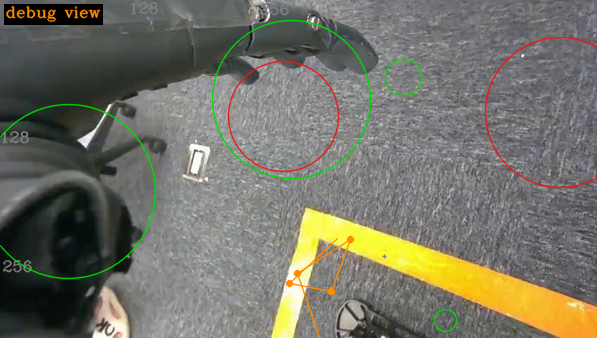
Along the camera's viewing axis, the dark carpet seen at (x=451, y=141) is twenty-one inches out.
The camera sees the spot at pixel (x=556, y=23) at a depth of eighteen inches.
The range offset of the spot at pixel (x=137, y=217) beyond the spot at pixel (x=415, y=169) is twenty-three inches.
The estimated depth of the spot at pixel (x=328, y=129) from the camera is twenty-seven inches.
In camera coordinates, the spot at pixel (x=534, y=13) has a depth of nineteen inches.
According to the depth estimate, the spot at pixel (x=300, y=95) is twenty-nine inches from the camera.
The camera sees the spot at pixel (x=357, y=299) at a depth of twenty-three inches.
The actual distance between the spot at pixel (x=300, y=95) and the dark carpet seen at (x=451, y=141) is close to fifteen inches.
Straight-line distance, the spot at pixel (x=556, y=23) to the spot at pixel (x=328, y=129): seventeen inches.
